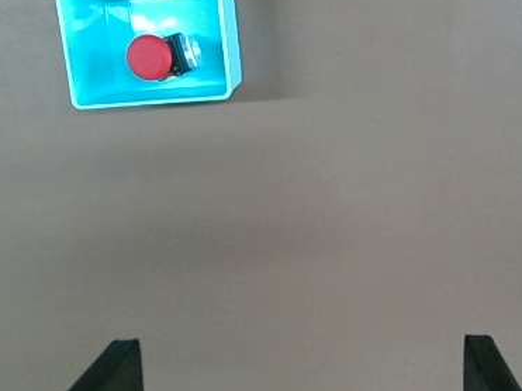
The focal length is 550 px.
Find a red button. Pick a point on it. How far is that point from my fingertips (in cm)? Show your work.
Where the fingertips would meet: at (306, 350), depth ~ 16.4 cm
Red button: at (149, 59), depth ~ 46.5 cm
Forward = object depth - fingertip depth = 46.5 - 16.4 = 30.1 cm
Right of the fingertips ~ -15.3 cm
Down from the fingertips ~ -13.4 cm
Distance = sqrt(forward**2 + right**2 + down**2) = sqrt(30.1**2 + (-15.3)**2 + (-13.4)**2) = 36.3 cm
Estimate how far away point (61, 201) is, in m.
0.572
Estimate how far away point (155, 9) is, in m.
0.530
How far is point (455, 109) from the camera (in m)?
0.533
